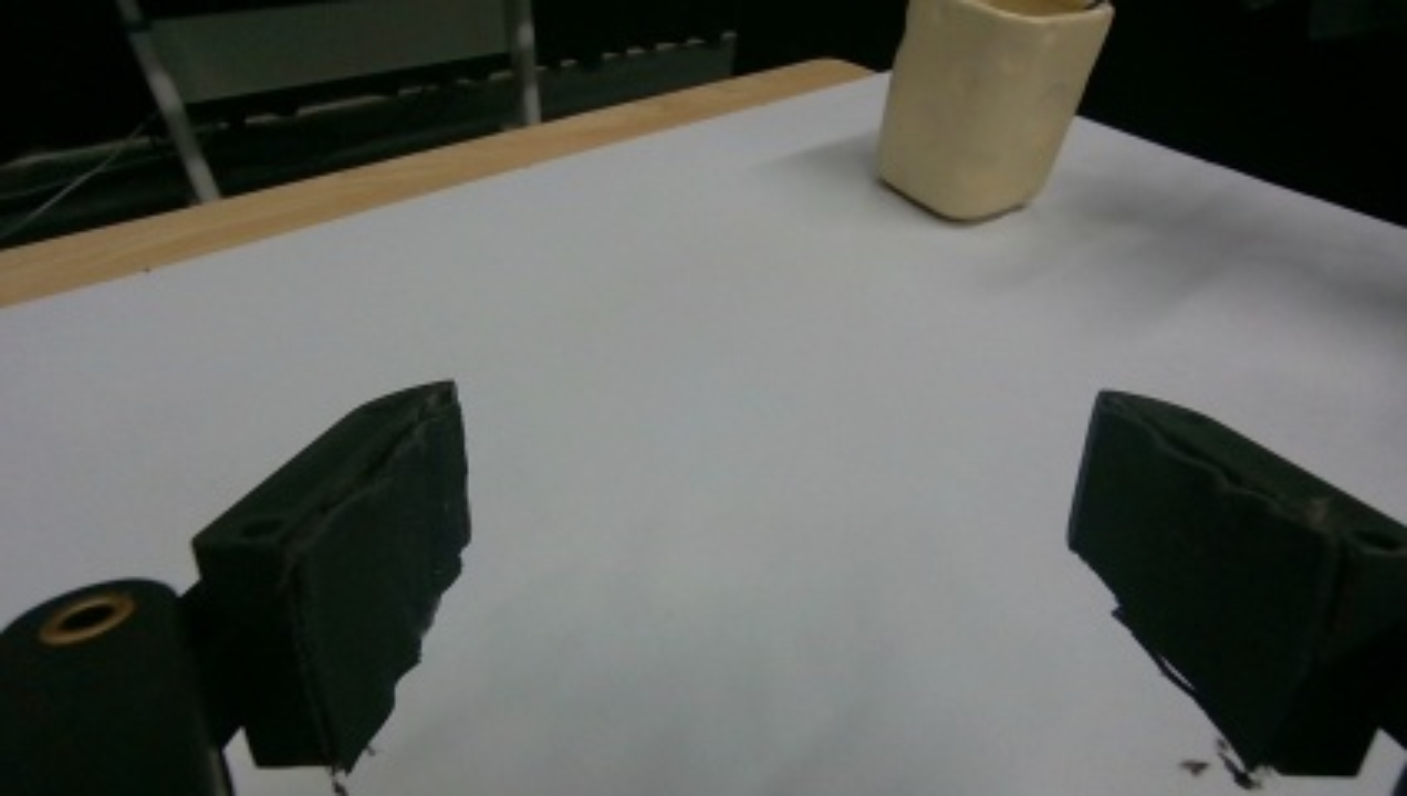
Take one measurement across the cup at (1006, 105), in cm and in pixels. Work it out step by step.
Real size ≈ 10.1 cm
Edge pixels: (890, 76), (1070, 121)
Apparent size = √((1070 - 890)² + (121 - 76)²) = 186 px
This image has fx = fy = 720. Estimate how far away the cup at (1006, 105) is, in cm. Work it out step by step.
Distance from the camera = focal length × real size / apparent size = 720 × 10.1 / 186 = 39.1 cm
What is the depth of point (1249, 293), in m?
0.383
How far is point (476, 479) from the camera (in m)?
0.249
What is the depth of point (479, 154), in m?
0.489
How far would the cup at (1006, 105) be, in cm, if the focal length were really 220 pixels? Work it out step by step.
Distance from the camera = focal length × real size / apparent size = 220 × 10.1 / 186 = 11.9 cm
